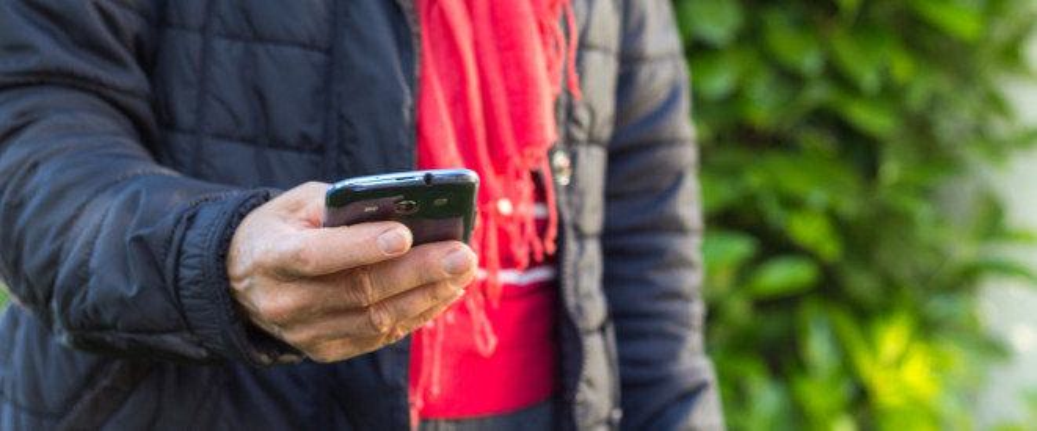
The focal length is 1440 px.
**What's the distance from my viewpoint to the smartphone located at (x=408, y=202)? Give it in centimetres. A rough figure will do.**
68 centimetres, roughly.

